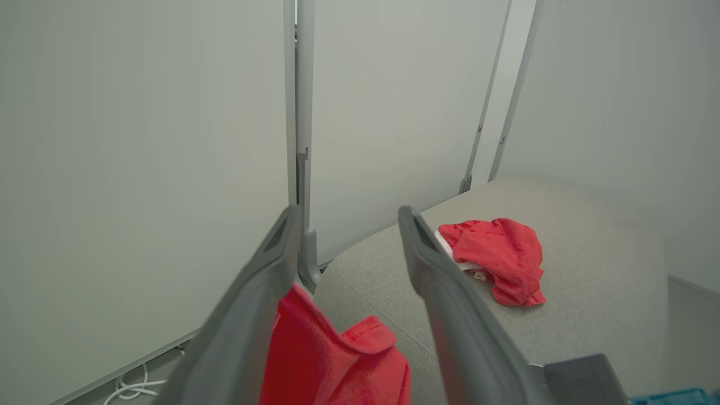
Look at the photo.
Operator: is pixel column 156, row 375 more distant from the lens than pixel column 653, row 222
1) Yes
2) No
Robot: 2) No
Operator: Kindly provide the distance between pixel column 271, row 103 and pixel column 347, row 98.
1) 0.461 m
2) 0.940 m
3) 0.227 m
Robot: 3) 0.227 m
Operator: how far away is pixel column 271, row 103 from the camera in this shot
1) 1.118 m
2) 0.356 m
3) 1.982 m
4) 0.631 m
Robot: 4) 0.631 m
